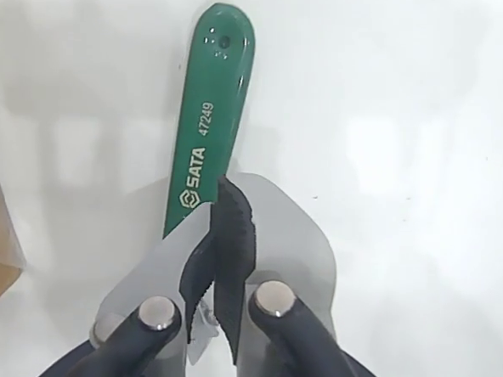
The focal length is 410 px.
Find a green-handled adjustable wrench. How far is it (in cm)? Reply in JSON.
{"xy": [223, 42], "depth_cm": 13.2}
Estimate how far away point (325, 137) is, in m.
0.146
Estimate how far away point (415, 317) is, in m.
0.171
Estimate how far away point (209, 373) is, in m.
0.197
